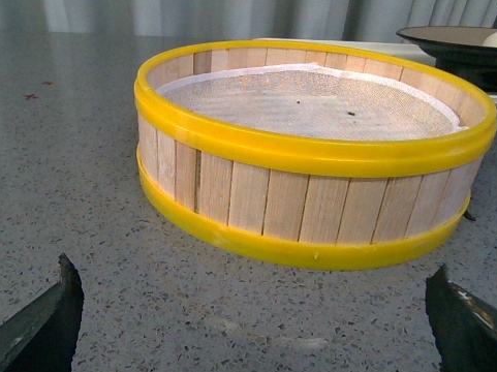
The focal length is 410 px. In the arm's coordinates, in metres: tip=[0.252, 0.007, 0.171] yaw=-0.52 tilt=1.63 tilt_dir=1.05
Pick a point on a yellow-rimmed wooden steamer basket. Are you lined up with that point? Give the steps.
Yellow-rimmed wooden steamer basket: pixel (290, 199)
Where the gripper would land if lowered vertically: below the image
Offset right in the image: about 0.027 m
Offset up in the image: about 0.085 m
Image right, in the arm's axes = (cos(yaw), sin(yaw)) = (cos(-0.52), sin(-0.52)) = (0.868, -0.497)
Image up, in the arm's axes = (-sin(yaw), cos(yaw)) = (0.497, 0.868)
Move = offset right * image right + offset up * image up = 0.027 * (0.868, -0.497) + 0.085 * (0.497, 0.868) = (0.066, 0.060) m
Goal = tip + move = (0.252, 0.007) + (0.066, 0.060) = (0.318, 0.067) m
Length of the move = sqrt(0.066^2 + 0.060^2) = 0.089 m
Lined up (within 0.02 m)? 0.089 >= 0.02, so no
